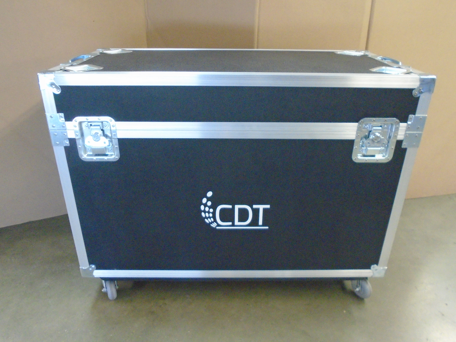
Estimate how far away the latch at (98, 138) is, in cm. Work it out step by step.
Edges: (74, 137), (117, 137)
Actual span ≈ 11.4 cm
Span in pixels = 117 - 74 = 43 px
Focal length ≈ 340 px
Distance from the camera = focal length · actual span / span in pixels = 340 · 11.4 / 43 = 90.1 cm
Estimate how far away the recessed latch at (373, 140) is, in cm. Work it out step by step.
Edges: (354, 139), (396, 139)
Actual span ≈ 11.4 cm
Span in pixels = 396 - 354 = 42 px
Distance from the camera = focal length · actual span / span in pixels = 340 · 11.4 / 42 = 92.3 cm
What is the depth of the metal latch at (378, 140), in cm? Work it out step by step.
Edges: (354, 139), (396, 139)
Actual span ≈ 11.3 cm
Span in pixels = 396 - 354 = 42 px
Distance from the camera = focal length · actual span / span in pixels = 340 · 11.3 / 42 = 91.5 cm
